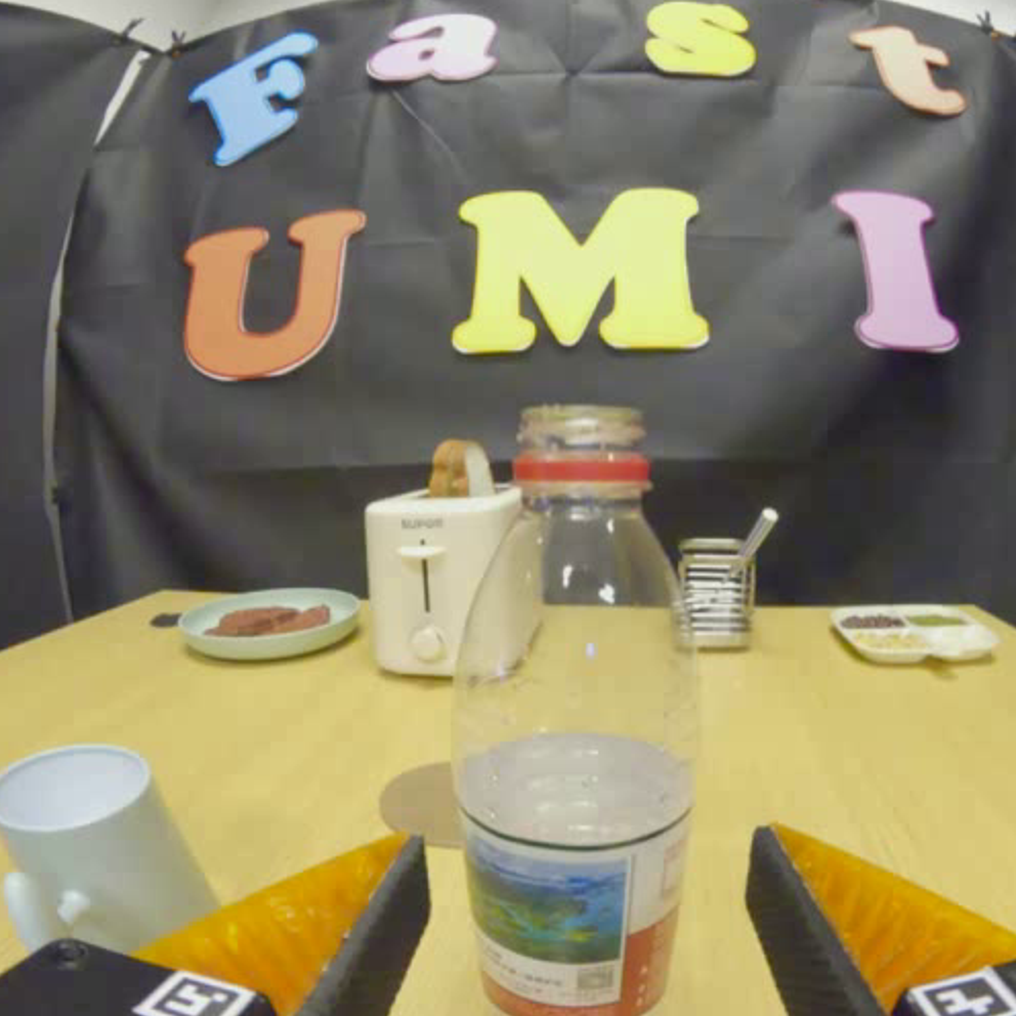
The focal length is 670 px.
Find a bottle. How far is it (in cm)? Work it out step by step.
Pixel: (578, 640)
Edges: (455, 735), (695, 735)
Size in pixels = 695 - 455 = 240 px
Physical size ≈ 5.7 cm
Distance = focal length · physical size / size in pixels = 670 · 5.7 / 240 = 15.9 cm
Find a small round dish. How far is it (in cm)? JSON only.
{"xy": [279, 646], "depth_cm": 59.3}
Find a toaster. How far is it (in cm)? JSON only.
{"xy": [433, 533], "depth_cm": 51.8}
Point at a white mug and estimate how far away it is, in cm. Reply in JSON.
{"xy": [68, 799], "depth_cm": 19.1}
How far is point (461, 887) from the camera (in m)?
0.284
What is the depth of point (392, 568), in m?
0.529
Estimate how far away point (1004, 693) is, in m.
0.476
